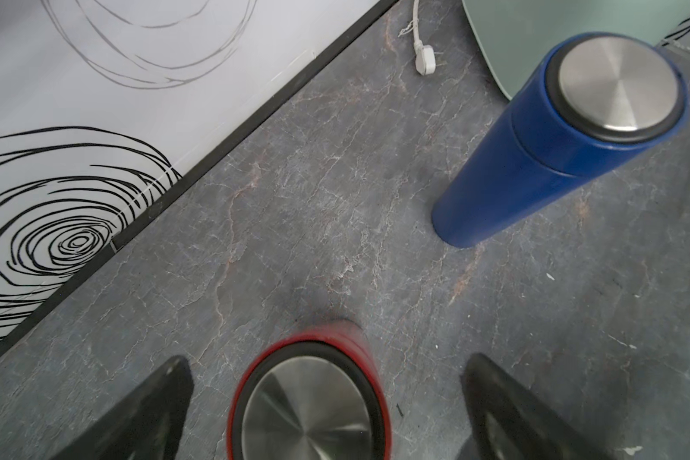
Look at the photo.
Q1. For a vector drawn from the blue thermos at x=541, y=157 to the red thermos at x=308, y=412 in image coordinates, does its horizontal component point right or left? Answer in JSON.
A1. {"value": "left"}

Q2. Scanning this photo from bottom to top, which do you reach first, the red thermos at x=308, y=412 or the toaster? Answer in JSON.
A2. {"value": "the red thermos"}

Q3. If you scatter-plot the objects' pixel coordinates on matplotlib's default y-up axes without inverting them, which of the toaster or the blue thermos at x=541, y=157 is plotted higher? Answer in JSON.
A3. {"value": "the blue thermos"}

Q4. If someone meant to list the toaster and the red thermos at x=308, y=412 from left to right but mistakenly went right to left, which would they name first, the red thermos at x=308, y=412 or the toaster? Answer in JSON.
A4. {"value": "the toaster"}

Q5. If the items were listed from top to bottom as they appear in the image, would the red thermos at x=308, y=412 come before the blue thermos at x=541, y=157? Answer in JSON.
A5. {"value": "no"}

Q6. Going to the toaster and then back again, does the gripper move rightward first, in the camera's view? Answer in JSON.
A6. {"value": "yes"}

